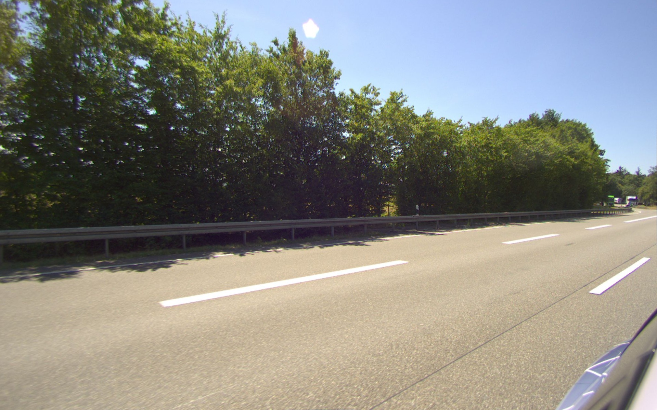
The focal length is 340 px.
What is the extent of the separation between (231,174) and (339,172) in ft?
17.8

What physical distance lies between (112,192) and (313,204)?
26.9 feet

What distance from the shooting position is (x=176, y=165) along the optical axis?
40.3ft

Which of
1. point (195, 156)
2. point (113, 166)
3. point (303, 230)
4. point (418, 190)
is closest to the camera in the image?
point (113, 166)

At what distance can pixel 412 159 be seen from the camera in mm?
20330

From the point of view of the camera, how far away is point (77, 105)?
11473 millimetres

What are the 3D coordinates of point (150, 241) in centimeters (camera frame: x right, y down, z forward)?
(-568, 127, 1112)

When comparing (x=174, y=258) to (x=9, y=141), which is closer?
(x=174, y=258)

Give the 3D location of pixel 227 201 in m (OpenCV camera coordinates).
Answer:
(-3.75, 0.03, 13.12)

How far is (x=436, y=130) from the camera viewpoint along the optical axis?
22.0 m

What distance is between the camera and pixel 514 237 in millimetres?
13883

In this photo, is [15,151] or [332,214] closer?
[15,151]

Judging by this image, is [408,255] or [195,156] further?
[195,156]

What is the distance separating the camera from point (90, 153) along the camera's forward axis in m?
11.4

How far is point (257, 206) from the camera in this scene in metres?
14.2

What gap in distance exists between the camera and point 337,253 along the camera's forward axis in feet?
31.0

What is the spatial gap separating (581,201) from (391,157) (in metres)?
39.2

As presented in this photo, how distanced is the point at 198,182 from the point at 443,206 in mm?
17325

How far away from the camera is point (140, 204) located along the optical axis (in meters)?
11.1

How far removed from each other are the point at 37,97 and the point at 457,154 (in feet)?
79.7

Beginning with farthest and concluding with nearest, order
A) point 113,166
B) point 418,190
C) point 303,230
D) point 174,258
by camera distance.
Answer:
point 418,190 → point 303,230 → point 113,166 → point 174,258

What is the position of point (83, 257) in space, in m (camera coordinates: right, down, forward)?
(-6.04, 1.35, 8.52)

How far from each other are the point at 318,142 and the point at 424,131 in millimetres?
8836
